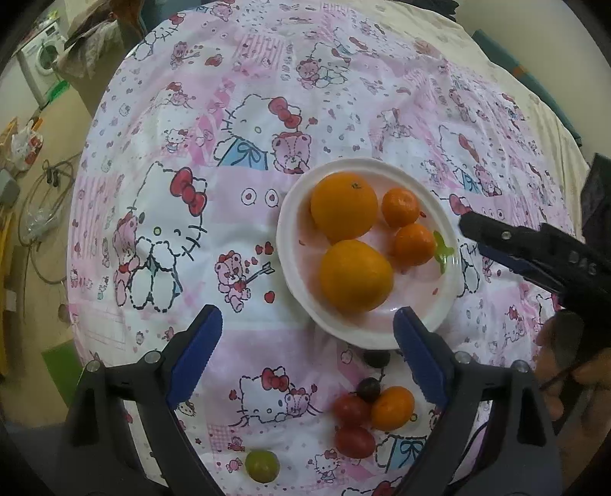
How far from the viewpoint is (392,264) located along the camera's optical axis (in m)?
0.233

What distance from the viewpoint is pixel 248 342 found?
0.553 feet

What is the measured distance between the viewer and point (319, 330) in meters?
0.193

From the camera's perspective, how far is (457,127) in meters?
0.330

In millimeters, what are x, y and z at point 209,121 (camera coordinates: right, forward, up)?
(-112, 226, 141)

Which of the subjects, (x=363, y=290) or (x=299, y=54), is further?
(x=299, y=54)

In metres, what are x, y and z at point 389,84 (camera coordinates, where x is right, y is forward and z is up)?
(0.152, 0.341, 0.296)

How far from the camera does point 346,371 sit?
18.8cm

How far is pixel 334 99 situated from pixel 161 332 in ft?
1.093

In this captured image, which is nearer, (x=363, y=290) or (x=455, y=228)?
(x=363, y=290)

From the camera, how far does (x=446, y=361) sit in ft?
0.211

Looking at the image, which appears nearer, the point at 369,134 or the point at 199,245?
the point at 199,245

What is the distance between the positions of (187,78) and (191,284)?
279mm

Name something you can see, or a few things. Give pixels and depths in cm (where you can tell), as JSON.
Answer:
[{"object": "mandarin", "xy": [393, 408], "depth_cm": 14.9}, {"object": "white plate", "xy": [294, 213], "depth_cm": 21.0}, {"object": "washing machine", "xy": [40, 61]}, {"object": "green grape", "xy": [261, 465]}]

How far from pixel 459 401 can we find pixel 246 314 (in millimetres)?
162

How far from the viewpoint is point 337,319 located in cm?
18.6

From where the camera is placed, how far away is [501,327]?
21.6 cm

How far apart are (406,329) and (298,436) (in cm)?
15.4
